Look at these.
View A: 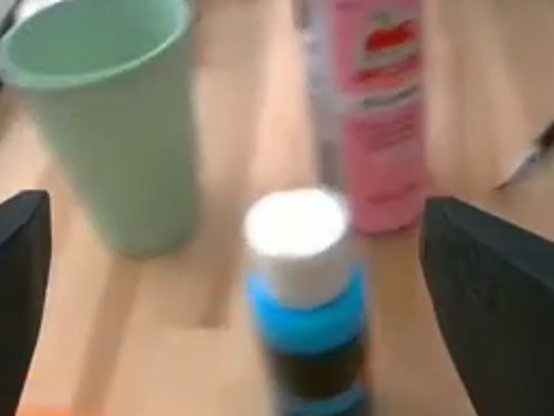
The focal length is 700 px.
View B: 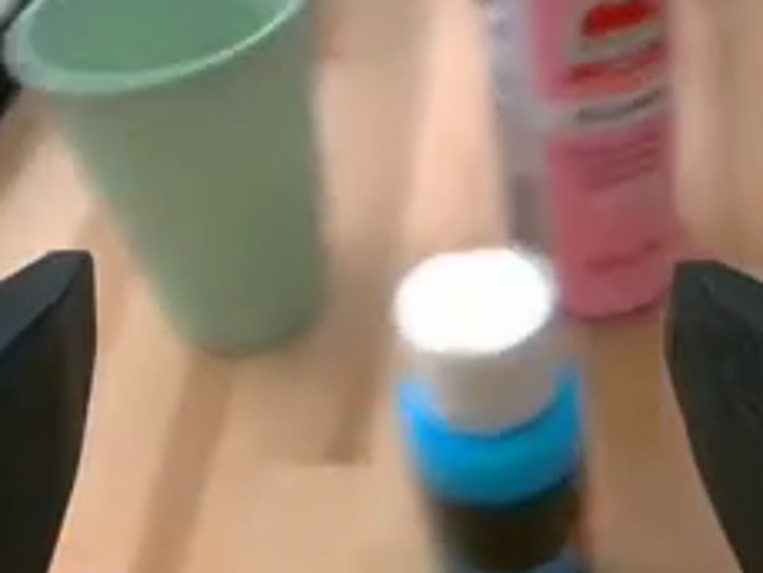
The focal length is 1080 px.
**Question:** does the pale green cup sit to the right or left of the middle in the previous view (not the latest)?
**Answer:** Left.

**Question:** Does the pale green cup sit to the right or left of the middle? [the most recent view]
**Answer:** Left.

